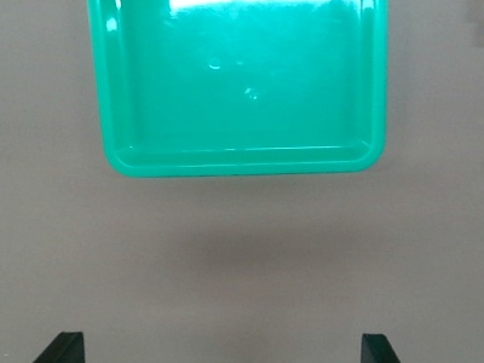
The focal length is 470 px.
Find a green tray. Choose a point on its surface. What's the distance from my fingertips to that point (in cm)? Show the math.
Where the fingertips would meet: pixel (224, 344), depth: about 16.4 cm
Green tray: pixel (241, 52), depth: about 55.5 cm
Ahead = object depth - fingertip depth = 55.5 - 16.4 = 39.1 cm
Right of the fingertips: about -0.5 cm
Down from the fingertips: about -19.8 cm
Distance = sqrt(ahead^2 + right^2 + down^2) = sqrt(39.1^2 + (-0.5)^2 + (-19.8)^2) = 43.8 cm
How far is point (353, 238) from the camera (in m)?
0.599
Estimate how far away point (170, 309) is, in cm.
63.3
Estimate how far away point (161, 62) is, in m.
0.563
